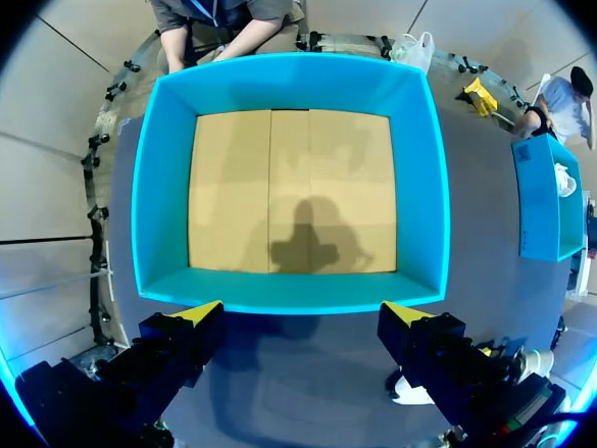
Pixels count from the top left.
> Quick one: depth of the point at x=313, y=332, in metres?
0.344 metres
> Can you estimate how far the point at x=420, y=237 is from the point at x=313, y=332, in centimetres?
23.6 centimetres
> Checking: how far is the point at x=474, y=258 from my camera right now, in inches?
13.3 inches
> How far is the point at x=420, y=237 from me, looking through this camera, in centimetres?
25.7 centimetres
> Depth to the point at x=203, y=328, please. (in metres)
0.082 metres
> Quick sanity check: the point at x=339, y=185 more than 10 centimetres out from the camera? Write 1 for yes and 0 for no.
1
